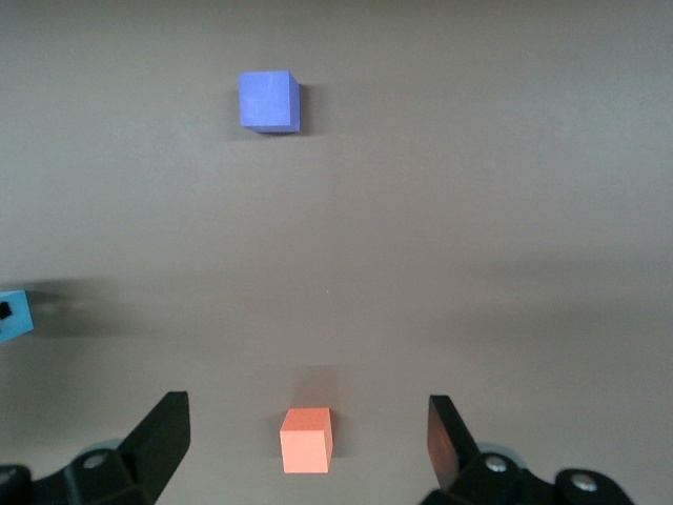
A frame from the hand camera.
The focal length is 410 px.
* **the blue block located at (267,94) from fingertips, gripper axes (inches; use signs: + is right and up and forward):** (-2.7, 8.1, 13.0)
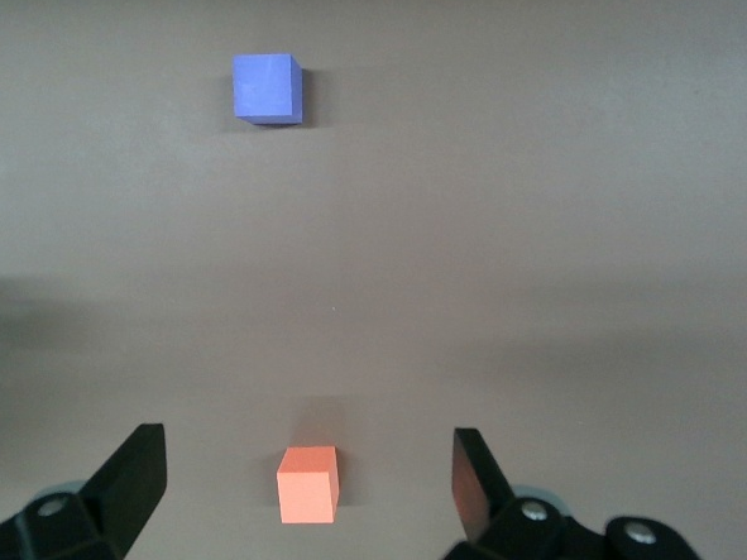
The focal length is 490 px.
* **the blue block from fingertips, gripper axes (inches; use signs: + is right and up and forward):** (-2.5, 7.8, 13.8)
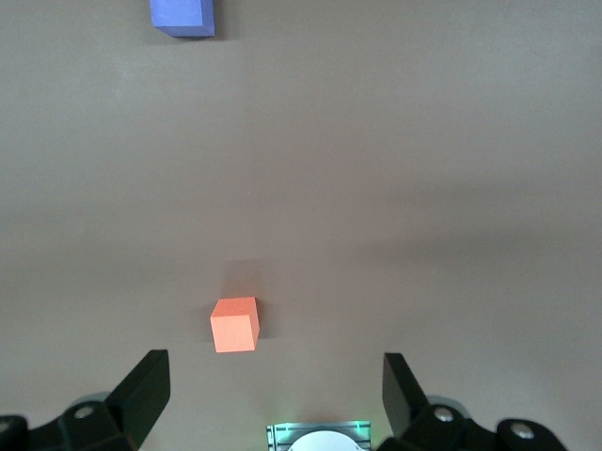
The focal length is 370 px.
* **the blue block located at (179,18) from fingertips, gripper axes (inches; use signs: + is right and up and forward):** (-5.2, 10.7, 11.5)
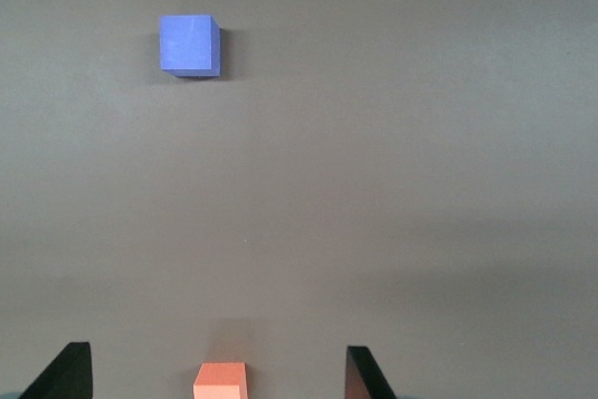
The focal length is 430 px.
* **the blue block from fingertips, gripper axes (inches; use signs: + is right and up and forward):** (-2.2, 7.8, 13.8)
